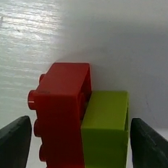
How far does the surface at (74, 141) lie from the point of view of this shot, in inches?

4.9

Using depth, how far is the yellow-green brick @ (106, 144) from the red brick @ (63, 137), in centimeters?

1.9

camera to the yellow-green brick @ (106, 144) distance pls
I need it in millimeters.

123

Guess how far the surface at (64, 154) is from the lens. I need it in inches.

5.1

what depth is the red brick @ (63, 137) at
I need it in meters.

0.124

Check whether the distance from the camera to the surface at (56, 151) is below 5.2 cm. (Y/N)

N

